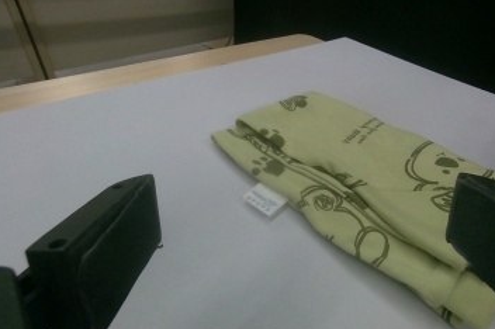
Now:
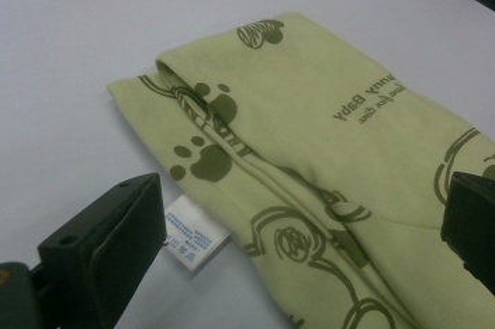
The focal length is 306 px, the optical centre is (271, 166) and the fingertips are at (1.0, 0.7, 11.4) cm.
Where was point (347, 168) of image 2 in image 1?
[352, 165]
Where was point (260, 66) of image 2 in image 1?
[295, 119]
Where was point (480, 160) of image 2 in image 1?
[433, 156]
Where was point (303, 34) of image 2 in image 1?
[319, 101]
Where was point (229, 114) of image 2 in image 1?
[280, 144]
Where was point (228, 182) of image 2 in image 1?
[284, 175]
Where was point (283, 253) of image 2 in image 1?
[318, 207]
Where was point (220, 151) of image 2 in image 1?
[276, 162]
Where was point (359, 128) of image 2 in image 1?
[357, 146]
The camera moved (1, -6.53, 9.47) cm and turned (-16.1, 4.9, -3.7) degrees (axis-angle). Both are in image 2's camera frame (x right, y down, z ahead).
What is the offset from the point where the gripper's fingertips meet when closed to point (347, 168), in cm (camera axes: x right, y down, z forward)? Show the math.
In image 1: (352, 165)
Lens distortion: small
Corrected for the turn = (352, 165) rotated by (16.1, -4.9, 3.7) degrees = (330, 82)
Shift in y = 82 - 168 = -86 px
Pixels from centre = 82 - 166 = -84 px
Depth = (focal length * move down - pixels from centre * move ahead) / shift = (306 * (-6.53) - (-84) * 9.47) / (-86) = (-1998.18 - (-795.48)) / (-86) = -1202.7 / (-86) = 14.0 cm
Right of the camera = (x - centre x) * depth / focal length = (347 - 271) * 14.0 / 306 = 3.5 cm
Down from the camera = (y - centre y) * depth / focal length = (168 - 166) * 14.0 / 306 = 0.1 cm
Offset = (right, down, depth) - fingertips = (3.5, 0.1, 14.0) - (1.0, 0.7, 11.4) = (2.5, -0.6, 2.6) cm
Between the fingers? no
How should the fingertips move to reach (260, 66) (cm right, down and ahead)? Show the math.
In image 1: (295, 119)
Lens distortion: small
Corrected for the turn = (295, 119) rotated by (16.1, -4.9, 3.7) degrees = (276, 26)
Shift in y = 26 - 66 = -40 px
Pixels from centre = 26 - 166 = -140 px
Depth = (focal length * move down - pixels from centre * move ahead) / shift = (306 * (-6.53) - (-140) * 9.47) / (-40) = (-1998.18 - (-1325.8)) / (-40) = -672.38 / (-40) = 16.8 cm
Right of the camera = (x - centre x) * depth / focal length = (260 - 271) * 16.8 / 306 = -0.6 cm
Down from the camera = (y - centre y) * depth / focal length = (66 - 166) * 16.8 / 306 = -5.5 cm
Offset = (right, down, depth) - fingertips = (-0.6, -5.5, 16.8) - (1.0, 0.7, 11.4) = (-1.6, -6.2, 5.4) cm
Between the fingers? no
